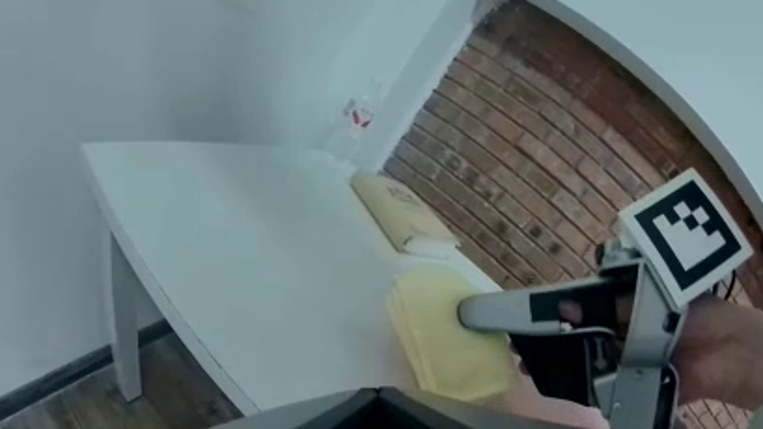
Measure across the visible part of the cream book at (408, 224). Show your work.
Real size ≈ 25.4 cm
Opposite edges: (356, 172), (442, 258)
Size in the image = √((442 − 356)² + (258 − 172)²) = 122 px
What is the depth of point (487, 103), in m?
0.750
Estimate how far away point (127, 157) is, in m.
0.279
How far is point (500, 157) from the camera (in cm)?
77.6
